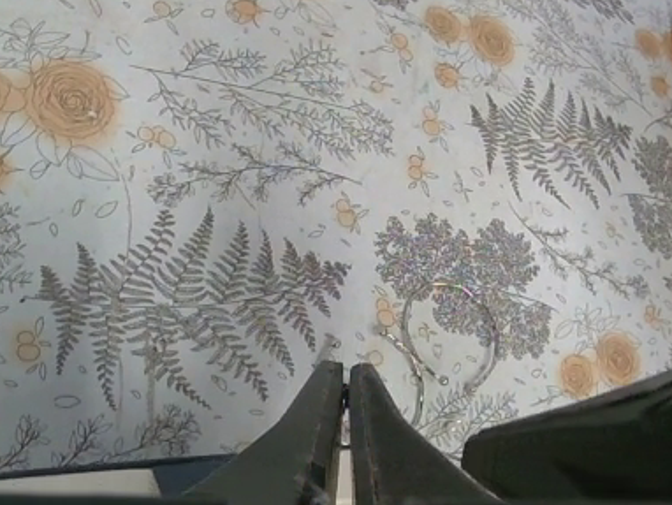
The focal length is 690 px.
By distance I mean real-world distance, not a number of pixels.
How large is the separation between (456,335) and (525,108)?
0.18 m

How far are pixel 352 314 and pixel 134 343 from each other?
0.382 feet

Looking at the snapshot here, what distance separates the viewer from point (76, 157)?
33.1 centimetres

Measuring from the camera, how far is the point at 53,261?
0.31m

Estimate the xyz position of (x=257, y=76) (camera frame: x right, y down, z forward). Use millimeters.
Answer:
(-44, -98, 391)

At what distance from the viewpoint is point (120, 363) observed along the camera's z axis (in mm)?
311

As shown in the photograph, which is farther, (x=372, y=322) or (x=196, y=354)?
(x=372, y=322)

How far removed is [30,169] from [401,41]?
24.4 centimetres

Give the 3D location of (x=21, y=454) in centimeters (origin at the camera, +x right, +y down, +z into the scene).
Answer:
(-13.1, 8.4, 28.2)

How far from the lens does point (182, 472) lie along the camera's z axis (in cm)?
19.6

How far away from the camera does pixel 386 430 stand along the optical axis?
104 mm

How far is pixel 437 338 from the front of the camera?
1.282ft

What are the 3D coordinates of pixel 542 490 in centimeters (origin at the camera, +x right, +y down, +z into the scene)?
(6.1, 7.0, 19.5)

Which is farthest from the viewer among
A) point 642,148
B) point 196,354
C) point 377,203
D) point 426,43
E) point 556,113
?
point 642,148

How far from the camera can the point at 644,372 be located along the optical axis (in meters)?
0.46

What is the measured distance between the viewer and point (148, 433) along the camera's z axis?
0.31m

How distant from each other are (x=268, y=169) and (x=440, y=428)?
6.72 inches

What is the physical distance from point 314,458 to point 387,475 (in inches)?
0.47

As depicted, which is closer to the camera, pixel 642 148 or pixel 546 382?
pixel 546 382

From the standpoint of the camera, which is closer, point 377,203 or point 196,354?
point 196,354

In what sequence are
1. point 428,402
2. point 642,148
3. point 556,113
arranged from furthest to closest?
1. point 642,148
2. point 556,113
3. point 428,402

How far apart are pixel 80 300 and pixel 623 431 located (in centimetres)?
23.9

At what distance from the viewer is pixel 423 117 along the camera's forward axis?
17.21 inches
